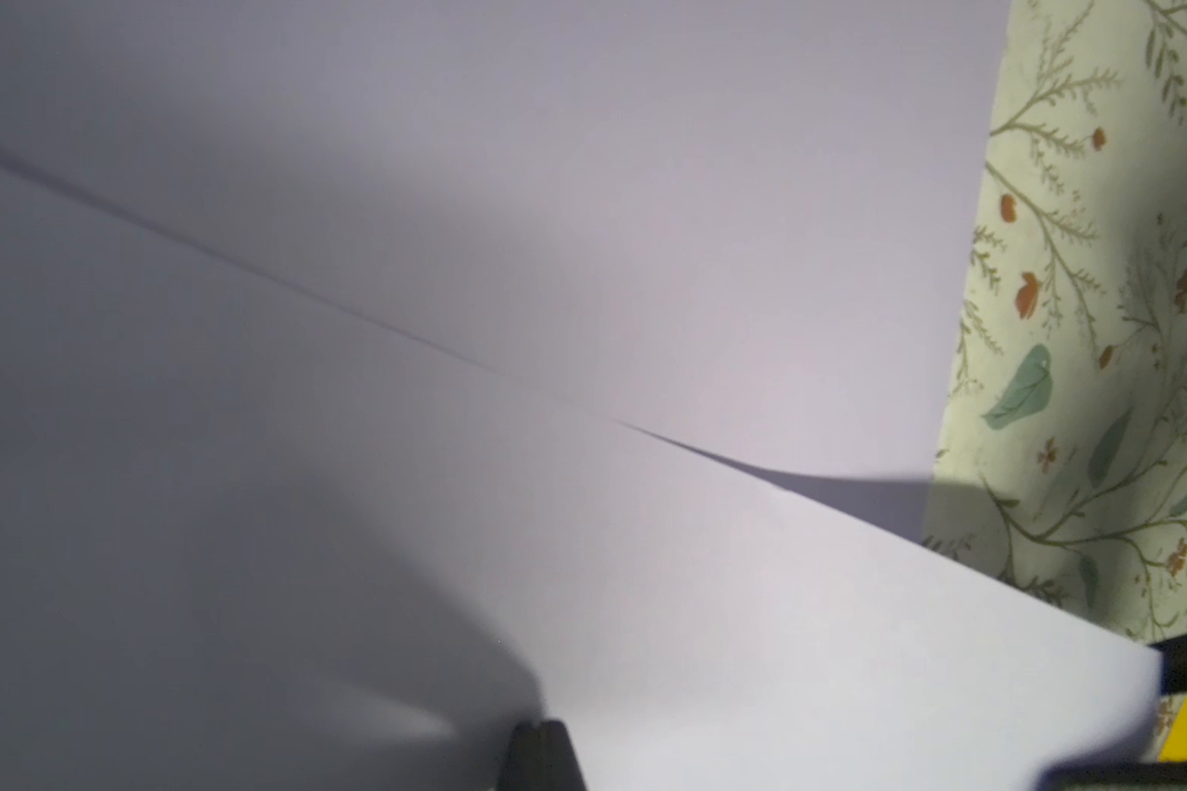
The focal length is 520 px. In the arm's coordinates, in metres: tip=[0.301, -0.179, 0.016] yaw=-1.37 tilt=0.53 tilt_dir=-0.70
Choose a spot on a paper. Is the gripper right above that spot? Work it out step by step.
Paper: at (823, 702)
Going straight down, the gripper lands at: (531, 740)
Error right in the image ≈ 0.073 m
Error up in the image ≈ -0.009 m (measured parallel to the ground, though from here the point appears above the landing spot)
Image right, in the arm's axes = (cos(yaw), sin(yaw)) = (cos(-1.37), sin(-1.37)) = (0.199, -0.980)
Image up, in the arm's axes = (-sin(yaw), cos(yaw)) = (0.980, 0.199)
Move = error right × image right + error up × image up = 0.073 × (0.199, -0.980) + (-0.009) × (0.980, 0.199) = (0.006, -0.073) m
Goal = tip + move = (0.301, -0.179) + (0.006, -0.073) = (0.307, -0.252) m
Distance to move = √(0.006² + (-0.073)²) = 0.073 m
Lined up (within 0.02 m)? 0.073 ≥ 0.02, so no
